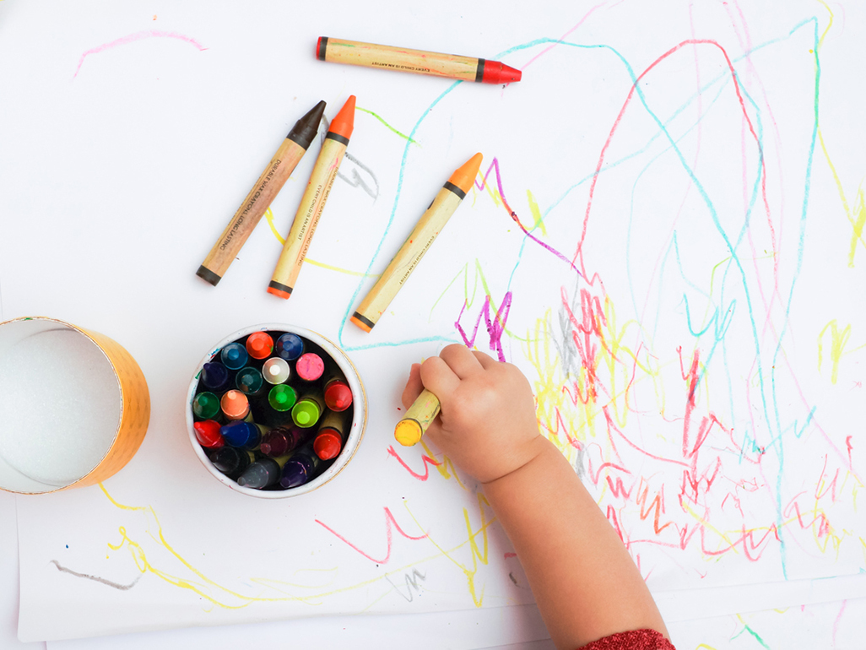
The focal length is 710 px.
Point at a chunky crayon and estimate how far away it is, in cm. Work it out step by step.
Location: (312, 201)
Opposite edges: (276, 295), (354, 95)
Size in the image = √((354 − 276)² + (295 − 95)²) = 215 px
Physical size ≈ 9.5 cm
Depth = focal length × physical size ÷ size in the image = 710 × 9.5 ÷ 215 = 31.4 cm
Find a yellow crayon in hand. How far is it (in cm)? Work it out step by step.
Location: (418, 419)
Opposite edges: (401, 444), (433, 394)
Size in the image = √((433 − 401)² + (444 − 394)²) = 59 px
Physical size ≈ 2.3 cm
Depth = focal length × physical size ÷ size in the image = 710 × 2.3 ÷ 59 = 27.7 cm
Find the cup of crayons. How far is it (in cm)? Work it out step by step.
Location: (276, 410)
Opposite edges: (188, 424), (365, 396)
Size in the image = √((365 − 188)² + (424 − 396)²) = 179 px
Physical size ≈ 6.8 cm
Depth = focal length × physical size ÷ size in the image = 710 × 6.8 ÷ 179 = 27.0 cm
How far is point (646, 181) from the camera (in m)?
0.347
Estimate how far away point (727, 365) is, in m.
0.356
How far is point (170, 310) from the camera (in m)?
0.317
